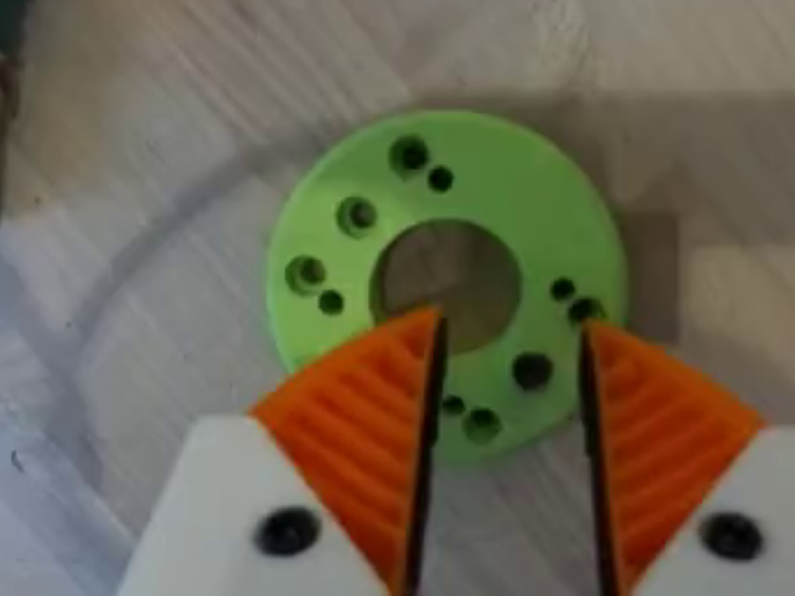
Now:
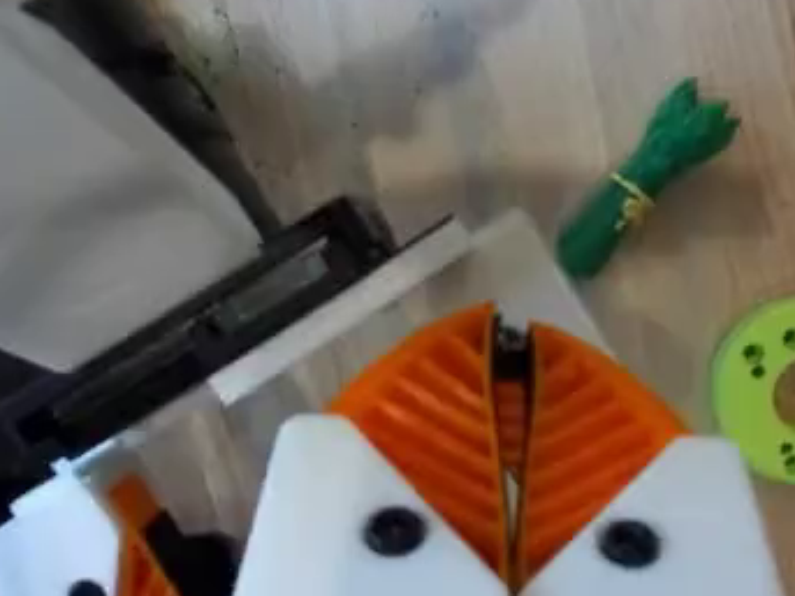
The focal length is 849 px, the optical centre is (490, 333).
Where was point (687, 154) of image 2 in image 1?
out of view
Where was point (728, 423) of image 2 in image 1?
hidden
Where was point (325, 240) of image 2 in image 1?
moved
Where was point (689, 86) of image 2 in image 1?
out of view
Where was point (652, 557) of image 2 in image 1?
on the gripper
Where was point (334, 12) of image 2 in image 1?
out of view
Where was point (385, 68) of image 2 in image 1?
out of view
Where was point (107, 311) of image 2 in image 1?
out of view
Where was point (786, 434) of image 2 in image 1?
hidden
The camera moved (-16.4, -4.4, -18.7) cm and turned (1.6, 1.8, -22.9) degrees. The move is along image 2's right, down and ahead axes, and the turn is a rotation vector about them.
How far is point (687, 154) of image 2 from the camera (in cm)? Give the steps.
Match in image 1: out of view, so can't triangulate
Depth ≈ 37.7 cm
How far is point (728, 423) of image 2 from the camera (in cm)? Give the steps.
Match in image 1: hidden, so can't triangulate
Depth ≈ 39.7 cm
